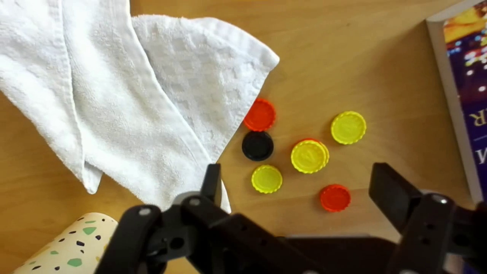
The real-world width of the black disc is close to 3.1cm.
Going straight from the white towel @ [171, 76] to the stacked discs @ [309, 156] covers 14.5cm.
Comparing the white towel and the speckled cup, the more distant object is the speckled cup.
